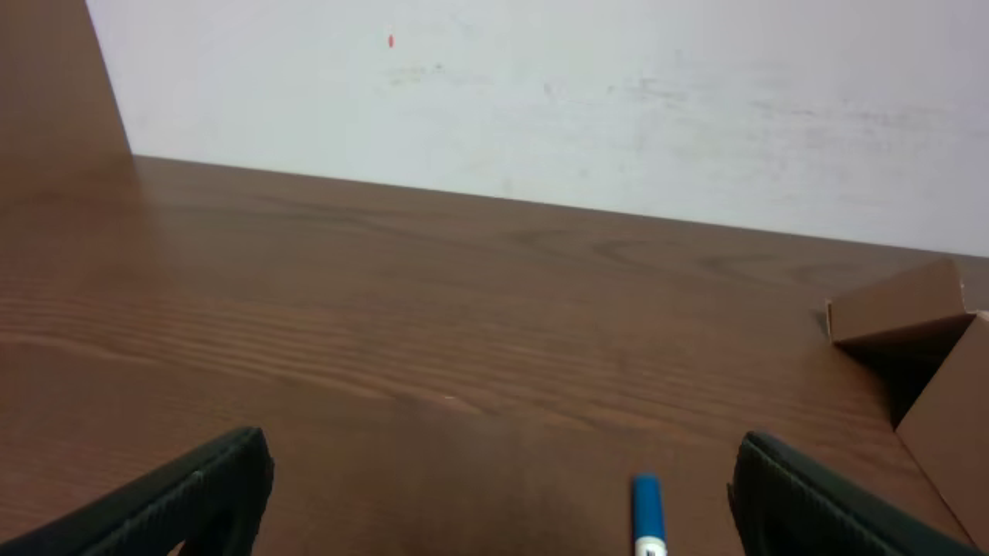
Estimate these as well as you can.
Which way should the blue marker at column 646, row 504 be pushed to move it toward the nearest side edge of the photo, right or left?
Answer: right
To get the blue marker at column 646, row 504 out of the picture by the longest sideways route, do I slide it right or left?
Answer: left
